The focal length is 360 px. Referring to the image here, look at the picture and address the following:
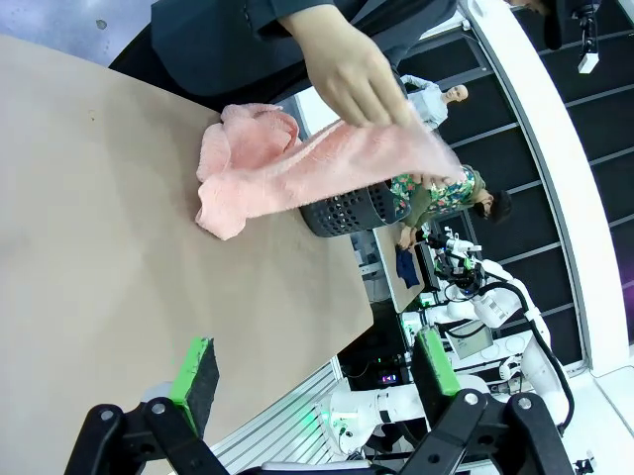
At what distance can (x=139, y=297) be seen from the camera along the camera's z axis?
16.75 inches

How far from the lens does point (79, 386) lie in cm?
30.7

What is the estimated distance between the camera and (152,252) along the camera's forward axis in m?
0.466

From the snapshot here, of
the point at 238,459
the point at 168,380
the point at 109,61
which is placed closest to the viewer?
the point at 168,380

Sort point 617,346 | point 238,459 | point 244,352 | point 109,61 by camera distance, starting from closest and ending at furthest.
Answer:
1. point 244,352
2. point 238,459
3. point 109,61
4. point 617,346

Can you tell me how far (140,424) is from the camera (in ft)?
0.316

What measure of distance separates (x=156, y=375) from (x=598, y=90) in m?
5.596

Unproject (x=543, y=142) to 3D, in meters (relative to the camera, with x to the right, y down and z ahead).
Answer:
(2.995, -1.329, 3.947)

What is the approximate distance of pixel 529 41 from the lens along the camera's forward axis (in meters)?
3.879

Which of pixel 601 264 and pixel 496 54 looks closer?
pixel 601 264

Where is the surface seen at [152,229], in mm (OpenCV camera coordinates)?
(-234, -20, 478)

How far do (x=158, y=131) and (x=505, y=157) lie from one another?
488.3 cm

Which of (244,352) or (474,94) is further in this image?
(474,94)

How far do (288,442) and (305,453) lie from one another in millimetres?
86

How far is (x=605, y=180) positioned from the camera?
11.778ft

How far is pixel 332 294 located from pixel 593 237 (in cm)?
450.8

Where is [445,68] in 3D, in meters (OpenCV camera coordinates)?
(1.901, -2.560, 4.625)

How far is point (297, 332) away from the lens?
75.3 centimetres

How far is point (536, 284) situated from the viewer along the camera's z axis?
4222mm

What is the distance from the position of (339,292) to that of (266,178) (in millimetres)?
523

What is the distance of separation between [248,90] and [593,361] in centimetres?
525.0

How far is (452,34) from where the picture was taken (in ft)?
14.810

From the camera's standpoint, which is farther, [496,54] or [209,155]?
[496,54]
